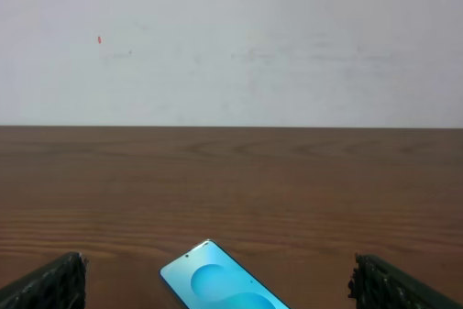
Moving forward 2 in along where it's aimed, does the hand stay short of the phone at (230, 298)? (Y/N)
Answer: Y
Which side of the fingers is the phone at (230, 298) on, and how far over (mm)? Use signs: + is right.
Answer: +11
